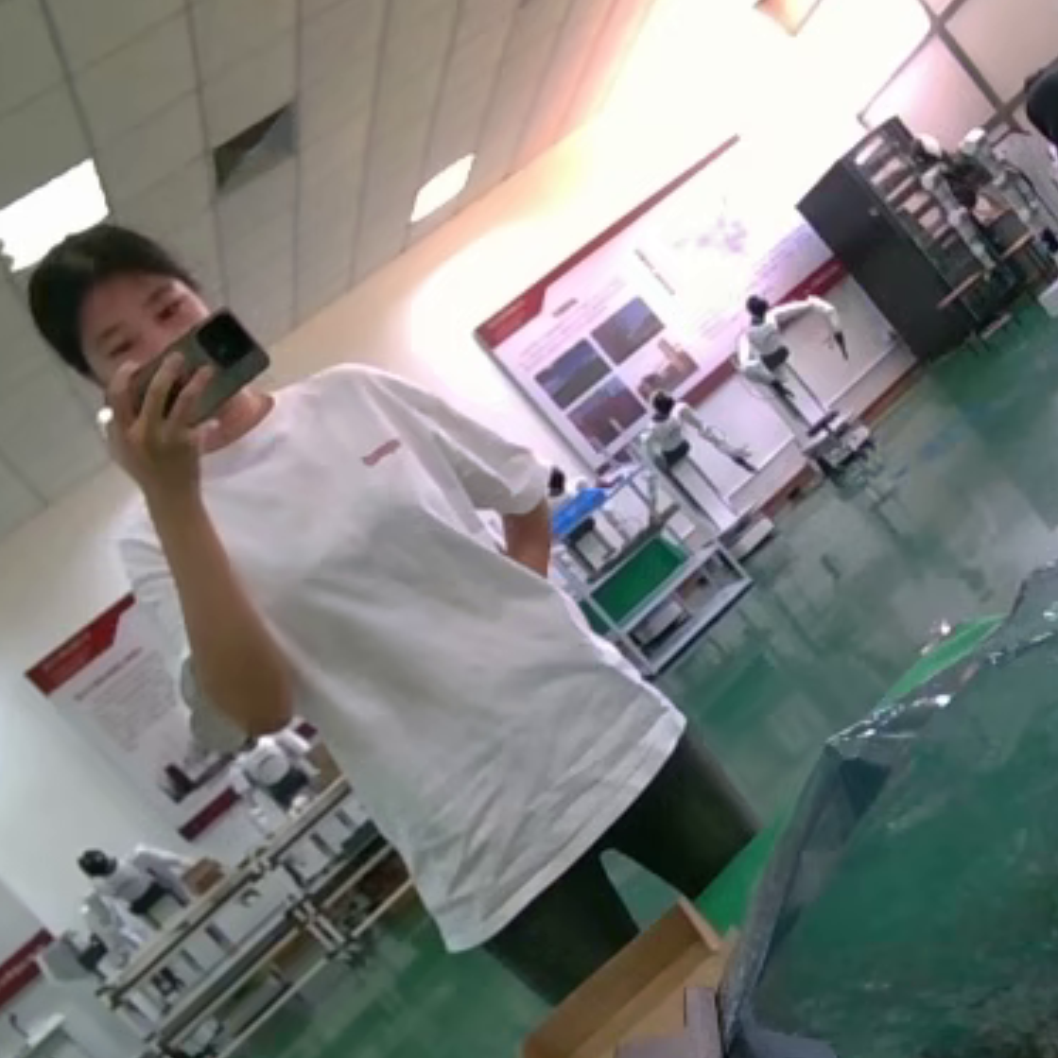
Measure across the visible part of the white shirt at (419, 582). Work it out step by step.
Real span ≈ 66.8 cm
Edge pixels: (310, 379), (571, 863)
Span in pixels = √((571 − 310)² + (863 − 379)²) = 550 px
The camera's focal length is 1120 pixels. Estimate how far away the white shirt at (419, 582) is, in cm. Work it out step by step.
Distance = focal length × real span ÷ span in pixels = 1120 × 66.8 ÷ 550 = 136.0 cm
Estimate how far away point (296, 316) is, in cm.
825.3
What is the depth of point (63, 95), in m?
4.47
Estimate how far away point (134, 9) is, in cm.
435.5
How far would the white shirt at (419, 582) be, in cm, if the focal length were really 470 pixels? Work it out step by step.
Distance = focal length × real span ÷ span in pixels = 470 × 66.8 ÷ 550 = 57.1 cm
